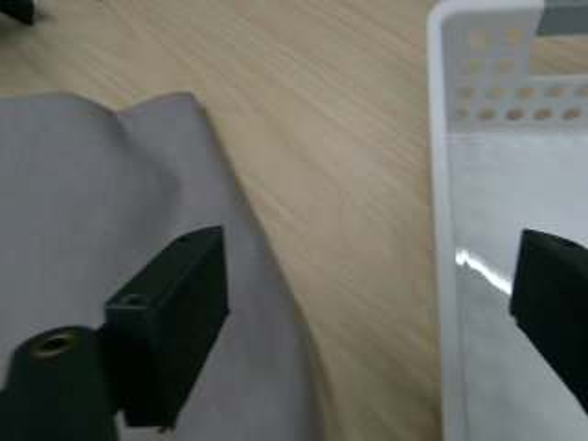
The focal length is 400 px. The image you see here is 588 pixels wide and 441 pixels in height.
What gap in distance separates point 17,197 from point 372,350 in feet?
0.593

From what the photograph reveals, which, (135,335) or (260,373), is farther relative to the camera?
(260,373)

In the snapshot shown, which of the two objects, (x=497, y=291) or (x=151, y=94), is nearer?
(x=497, y=291)

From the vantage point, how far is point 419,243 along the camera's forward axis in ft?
0.629

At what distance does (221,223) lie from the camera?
0.202m

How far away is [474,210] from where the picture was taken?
0.194m

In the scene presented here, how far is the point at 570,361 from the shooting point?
2.92 inches

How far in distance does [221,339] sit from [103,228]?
0.076m

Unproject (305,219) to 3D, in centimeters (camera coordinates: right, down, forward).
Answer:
(0.7, 0.0, 20.9)

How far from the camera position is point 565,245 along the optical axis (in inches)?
3.20

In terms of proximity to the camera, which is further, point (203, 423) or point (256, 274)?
point (256, 274)

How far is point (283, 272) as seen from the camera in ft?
0.652

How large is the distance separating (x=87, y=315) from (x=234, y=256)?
0.211ft

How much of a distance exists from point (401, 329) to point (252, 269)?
7.4 cm

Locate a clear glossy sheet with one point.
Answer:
(587, 228)

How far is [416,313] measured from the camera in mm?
178

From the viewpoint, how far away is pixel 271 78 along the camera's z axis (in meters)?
0.260

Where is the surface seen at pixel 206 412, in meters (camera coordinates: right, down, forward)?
(-0.033, 0.074, 0.156)
